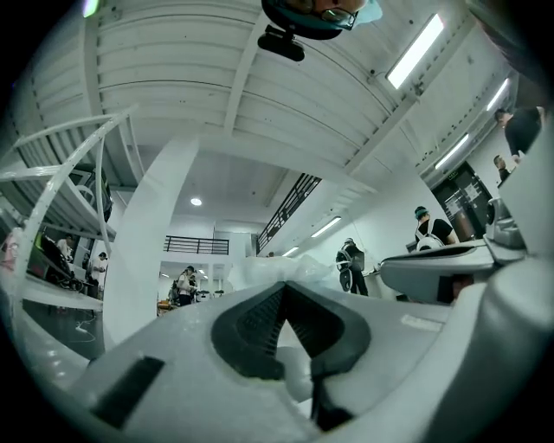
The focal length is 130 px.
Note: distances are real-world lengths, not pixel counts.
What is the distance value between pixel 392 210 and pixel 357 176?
3.520ft

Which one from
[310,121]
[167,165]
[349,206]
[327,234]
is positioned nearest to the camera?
[167,165]

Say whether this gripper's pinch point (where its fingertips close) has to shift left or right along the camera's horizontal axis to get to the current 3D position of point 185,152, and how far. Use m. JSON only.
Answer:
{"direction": "left", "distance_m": 1.026}

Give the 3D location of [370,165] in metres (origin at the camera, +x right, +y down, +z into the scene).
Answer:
(1.989, -1.158, 2.412)

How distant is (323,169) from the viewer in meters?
1.987

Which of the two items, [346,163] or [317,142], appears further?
[346,163]

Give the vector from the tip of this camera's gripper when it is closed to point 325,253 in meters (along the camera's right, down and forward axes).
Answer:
(1.456, 1.086, 3.947)

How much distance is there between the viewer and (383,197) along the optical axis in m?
2.446

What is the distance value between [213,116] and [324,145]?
1.629m

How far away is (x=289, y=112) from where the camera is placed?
1340mm

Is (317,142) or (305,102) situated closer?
(305,102)

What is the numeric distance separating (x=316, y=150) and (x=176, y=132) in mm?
1943

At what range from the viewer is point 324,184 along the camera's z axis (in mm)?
2493

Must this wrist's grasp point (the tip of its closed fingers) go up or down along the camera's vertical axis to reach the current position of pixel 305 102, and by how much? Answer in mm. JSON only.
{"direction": "up", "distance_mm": 1457}

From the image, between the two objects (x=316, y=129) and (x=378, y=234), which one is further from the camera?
(x=378, y=234)

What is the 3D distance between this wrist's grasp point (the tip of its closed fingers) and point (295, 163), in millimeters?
1883

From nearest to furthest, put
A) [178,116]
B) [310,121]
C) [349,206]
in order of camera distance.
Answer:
[178,116]
[310,121]
[349,206]

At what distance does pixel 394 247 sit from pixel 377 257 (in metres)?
0.466

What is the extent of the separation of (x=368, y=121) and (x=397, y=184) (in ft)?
4.905

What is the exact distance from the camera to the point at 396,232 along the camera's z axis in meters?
2.180

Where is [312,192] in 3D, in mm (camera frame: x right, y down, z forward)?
(713, -565, 2767)

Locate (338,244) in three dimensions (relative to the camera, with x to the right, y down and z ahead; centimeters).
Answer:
(171.5, 76.6, 358.5)

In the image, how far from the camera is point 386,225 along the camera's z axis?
2.397m

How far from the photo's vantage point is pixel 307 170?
6.437ft

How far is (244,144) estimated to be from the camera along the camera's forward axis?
1393 mm

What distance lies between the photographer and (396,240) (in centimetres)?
219.0

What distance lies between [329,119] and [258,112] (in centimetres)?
96.7
